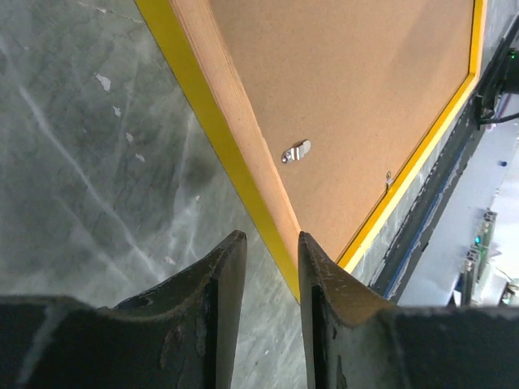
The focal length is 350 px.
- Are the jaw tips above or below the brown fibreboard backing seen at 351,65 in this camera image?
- below
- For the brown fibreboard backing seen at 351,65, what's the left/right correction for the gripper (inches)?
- 1.8in to the right
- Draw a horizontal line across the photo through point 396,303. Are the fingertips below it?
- no
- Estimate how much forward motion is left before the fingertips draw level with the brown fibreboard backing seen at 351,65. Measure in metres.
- 0.115m
